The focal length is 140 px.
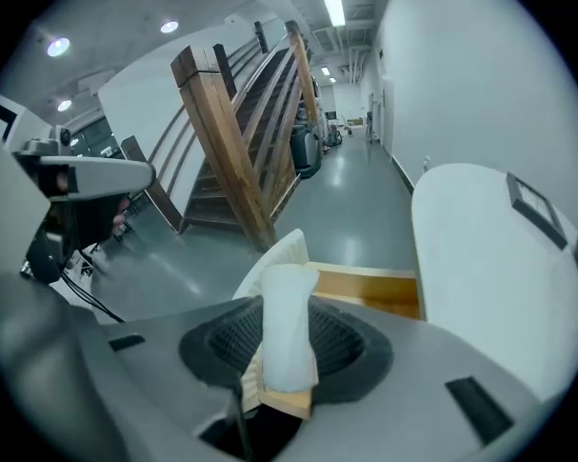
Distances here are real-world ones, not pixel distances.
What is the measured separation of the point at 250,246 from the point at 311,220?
587 millimetres

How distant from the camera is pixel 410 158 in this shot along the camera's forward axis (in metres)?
1.169

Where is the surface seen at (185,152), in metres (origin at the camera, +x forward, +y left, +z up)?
(1.533, 1.398, 1.052)

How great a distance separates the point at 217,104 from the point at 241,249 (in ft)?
3.422

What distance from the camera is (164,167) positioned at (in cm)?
133.1

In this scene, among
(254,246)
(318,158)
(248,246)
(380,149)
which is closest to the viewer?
(254,246)

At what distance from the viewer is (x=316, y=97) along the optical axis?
185.7 cm

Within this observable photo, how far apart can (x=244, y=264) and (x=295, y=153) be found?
1453mm

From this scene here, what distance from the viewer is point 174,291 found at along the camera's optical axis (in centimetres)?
101.6

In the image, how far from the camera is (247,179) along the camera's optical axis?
0.732 m

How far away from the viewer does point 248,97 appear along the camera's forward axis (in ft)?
2.636

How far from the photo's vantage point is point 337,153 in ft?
8.141

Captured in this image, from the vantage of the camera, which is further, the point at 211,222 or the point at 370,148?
the point at 370,148

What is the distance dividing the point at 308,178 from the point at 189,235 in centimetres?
172.9

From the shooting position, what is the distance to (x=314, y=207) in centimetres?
141.5

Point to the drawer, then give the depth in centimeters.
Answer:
(368, 288), 23.6 centimeters

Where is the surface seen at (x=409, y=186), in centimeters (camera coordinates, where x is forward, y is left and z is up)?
(123.0, -128.7, 46.8)

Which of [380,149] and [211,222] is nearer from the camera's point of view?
[211,222]
